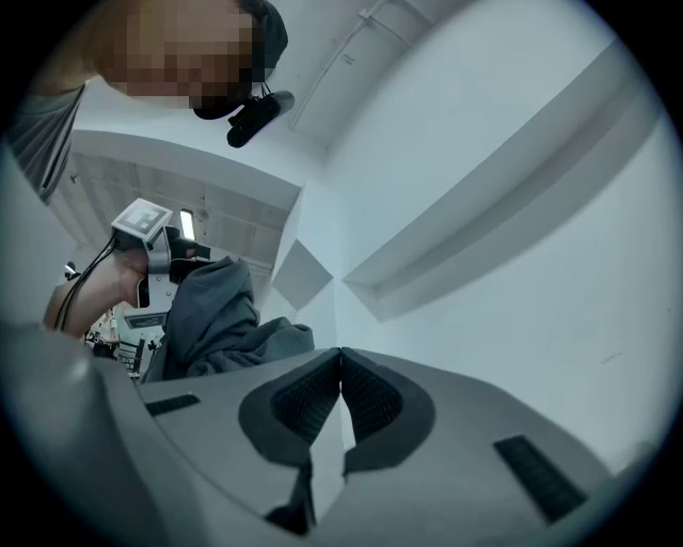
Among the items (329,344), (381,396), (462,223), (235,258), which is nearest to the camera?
(381,396)

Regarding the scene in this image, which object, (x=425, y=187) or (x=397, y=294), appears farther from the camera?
(x=397, y=294)

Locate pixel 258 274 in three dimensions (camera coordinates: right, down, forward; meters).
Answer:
(-1.453, 0.040, 2.675)

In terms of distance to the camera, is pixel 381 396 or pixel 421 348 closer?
pixel 381 396

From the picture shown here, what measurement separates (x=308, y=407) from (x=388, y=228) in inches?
16.89

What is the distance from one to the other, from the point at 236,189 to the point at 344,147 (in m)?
0.80

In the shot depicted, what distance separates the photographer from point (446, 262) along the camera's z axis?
41.2cm

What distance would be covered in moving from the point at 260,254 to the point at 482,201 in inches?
117.12

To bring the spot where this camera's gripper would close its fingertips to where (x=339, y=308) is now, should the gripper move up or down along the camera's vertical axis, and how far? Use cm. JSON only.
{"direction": "down", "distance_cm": 6.4}

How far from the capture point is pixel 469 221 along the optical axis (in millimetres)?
362

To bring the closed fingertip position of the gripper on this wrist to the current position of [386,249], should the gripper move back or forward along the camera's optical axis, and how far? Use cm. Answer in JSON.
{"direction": "forward", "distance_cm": 33.7}

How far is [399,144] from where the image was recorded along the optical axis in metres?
0.47

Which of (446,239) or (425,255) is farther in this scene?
(425,255)

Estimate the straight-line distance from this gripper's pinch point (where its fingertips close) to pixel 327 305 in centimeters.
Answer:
45.5

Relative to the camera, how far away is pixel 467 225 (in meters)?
0.37

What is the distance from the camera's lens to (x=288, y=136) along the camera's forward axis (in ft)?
3.95

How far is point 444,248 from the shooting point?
42.5 cm

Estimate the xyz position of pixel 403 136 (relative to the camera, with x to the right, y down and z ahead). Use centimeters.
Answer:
(22.7, -48.8, 45.8)

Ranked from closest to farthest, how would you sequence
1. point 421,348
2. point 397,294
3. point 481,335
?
point 481,335
point 421,348
point 397,294

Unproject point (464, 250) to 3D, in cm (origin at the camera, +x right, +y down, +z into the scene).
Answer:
(33.4, -5.7, 37.2)

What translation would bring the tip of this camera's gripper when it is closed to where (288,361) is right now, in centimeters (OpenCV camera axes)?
(-2.4, 0.0, -2.1)

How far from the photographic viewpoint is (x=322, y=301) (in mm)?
589

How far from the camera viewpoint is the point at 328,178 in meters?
1.09

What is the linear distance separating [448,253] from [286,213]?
6.861ft

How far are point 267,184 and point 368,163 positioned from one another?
60.6cm

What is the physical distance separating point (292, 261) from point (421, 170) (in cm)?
54.3

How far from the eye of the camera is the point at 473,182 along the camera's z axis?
263 mm
